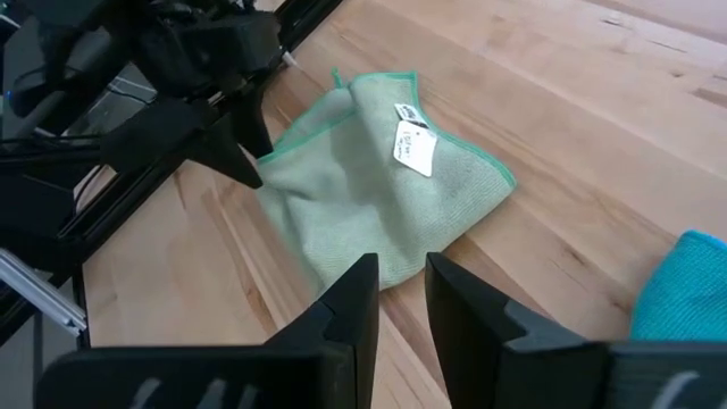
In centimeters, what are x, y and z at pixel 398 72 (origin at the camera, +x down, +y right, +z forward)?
(-14.0, 3.0, 38.9)

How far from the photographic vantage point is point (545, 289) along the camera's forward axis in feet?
0.809

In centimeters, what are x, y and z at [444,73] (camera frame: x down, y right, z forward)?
(-12.9, 7.3, 36.2)

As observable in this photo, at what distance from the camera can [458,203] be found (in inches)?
11.50

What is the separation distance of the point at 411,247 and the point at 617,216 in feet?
0.476

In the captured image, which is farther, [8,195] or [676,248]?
[8,195]

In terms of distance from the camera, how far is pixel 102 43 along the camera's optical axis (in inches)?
26.71

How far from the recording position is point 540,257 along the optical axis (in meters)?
0.256

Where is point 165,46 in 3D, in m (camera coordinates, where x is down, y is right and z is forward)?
(-0.103, -0.132, 0.236)

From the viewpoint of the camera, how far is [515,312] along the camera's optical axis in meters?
0.069

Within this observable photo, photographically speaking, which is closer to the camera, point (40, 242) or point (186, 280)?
point (186, 280)

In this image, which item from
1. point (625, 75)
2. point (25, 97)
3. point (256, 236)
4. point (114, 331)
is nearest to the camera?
point (625, 75)

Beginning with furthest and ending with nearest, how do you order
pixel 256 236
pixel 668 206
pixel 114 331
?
pixel 114 331 → pixel 256 236 → pixel 668 206

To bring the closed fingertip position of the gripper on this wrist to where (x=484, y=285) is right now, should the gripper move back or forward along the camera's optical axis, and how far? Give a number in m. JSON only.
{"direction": "back", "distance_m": 0.027}

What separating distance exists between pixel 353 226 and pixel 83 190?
0.512 metres

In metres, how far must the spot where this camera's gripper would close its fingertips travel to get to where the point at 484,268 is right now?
0.179

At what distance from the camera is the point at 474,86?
0.340m

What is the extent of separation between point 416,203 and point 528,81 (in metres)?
0.145

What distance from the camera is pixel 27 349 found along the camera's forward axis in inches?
19.00

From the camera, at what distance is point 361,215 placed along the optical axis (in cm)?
33.7

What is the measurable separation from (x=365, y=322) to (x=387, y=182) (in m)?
0.265

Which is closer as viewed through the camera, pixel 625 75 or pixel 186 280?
pixel 625 75

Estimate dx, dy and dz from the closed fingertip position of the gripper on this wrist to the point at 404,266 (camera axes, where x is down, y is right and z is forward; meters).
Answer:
(0.031, 0.017, 0.187)

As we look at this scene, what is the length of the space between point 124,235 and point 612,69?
1.916 feet

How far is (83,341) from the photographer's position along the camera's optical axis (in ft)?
1.452

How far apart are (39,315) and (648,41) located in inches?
30.04

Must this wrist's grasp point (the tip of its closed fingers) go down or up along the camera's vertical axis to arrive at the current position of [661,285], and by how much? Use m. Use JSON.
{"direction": "down", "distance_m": 0.027}
